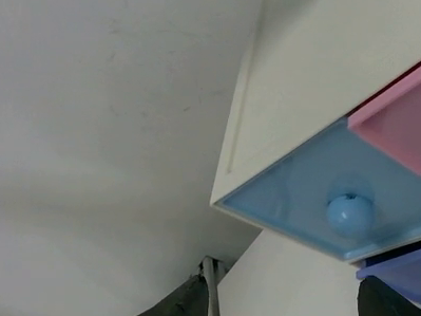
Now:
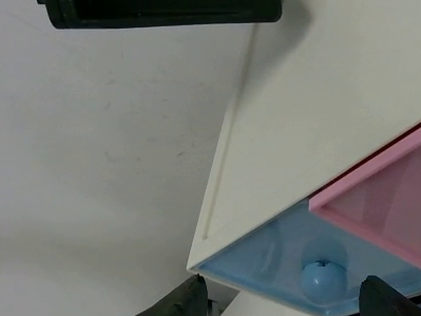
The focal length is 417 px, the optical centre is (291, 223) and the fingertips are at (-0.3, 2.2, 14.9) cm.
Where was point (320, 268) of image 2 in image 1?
[347, 201]
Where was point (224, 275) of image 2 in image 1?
[247, 211]
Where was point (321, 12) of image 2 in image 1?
out of view
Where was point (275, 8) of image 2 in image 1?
out of view
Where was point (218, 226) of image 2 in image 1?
[243, 159]
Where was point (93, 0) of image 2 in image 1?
out of view
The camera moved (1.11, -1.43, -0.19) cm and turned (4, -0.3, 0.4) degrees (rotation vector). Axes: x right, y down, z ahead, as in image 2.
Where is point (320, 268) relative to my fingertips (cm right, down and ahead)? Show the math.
Match in image 1: (347, 201)
Lens distortion: small
Without the rotation = (347, 201) rotated by (-4, 0.3, -0.4) degrees = (349, 230)
Shift in y = 230 - 268 = -38 px
Pixels from centre = 230 - 223 = 7 px
Depth = (focal length · move down - pixels from centre · move ahead) / shift = (417 · (-1.43) - 7 · (-0.19)) / (-38) = (-596.31 - (-1.33)) / (-38) = -594.98 / (-38) = 15.7 cm
Right of the camera = (x - centre x) · depth / focal length = (320 - 291) · 15.7 / 417 = 1.1 cm
Down from the camera = (y - centre y) · depth / focal length = (268 - 223) · 15.7 / 417 = 1.7 cm
From the fingertips = (right, down, depth) - fingertips = (1.1, 1.7, 15.7) - (-0.3, 2.2, 14.9) = (1.4, -0.5, 0.8) cm
Would the fingertips close on that exact spot? maybe
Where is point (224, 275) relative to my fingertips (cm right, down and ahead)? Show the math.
Match in image 1: (247, 211)
Lens distortion: small
Without the rotation = (247, 211) rotated by (-4, 0.3, -0.4) degrees = (249, 240)
Shift in y = 240 - 275 = -35 px
Pixels from centre = 240 - 223 = 17 px
Depth = (focal length · move down - pixels from centre · move ahead) / shift = (417 · (-1.43) - 17 · (-0.19)) / (-35) = (-596.31 - (-3.23)) / (-35) = -593.08 / (-35) = 16.9 cm
Right of the camera = (x - centre x) · depth / focal length = (224 - 291) · 16.9 / 417 = -2.7 cm
Down from the camera = (y - centre y) · depth / focal length = (275 - 223) · 16.9 / 417 = 2.1 cm
From the fingertips = (right, down, depth) - fingertips = (-2.7, 2.1, 16.9) - (-0.3, 2.2, 14.9) = (-2.4, -0.1, 2.0) cm
Would the fingertips close on that exact spot? maybe
